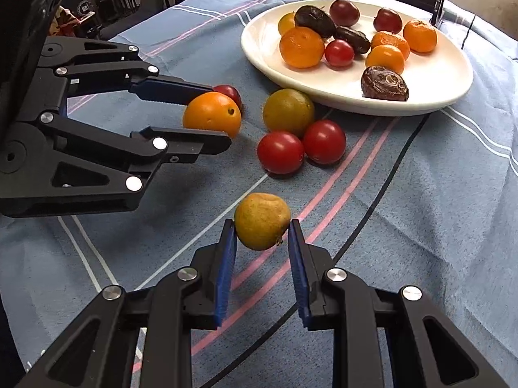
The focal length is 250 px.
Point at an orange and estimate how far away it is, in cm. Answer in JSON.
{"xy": [212, 110], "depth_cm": 15.1}
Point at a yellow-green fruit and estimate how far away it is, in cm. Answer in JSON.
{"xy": [262, 217], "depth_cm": 11.1}
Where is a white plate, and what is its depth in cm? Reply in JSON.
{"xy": [439, 77], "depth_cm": 21.2}
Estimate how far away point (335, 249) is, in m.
0.139
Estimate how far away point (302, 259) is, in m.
0.090
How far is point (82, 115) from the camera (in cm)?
25.2
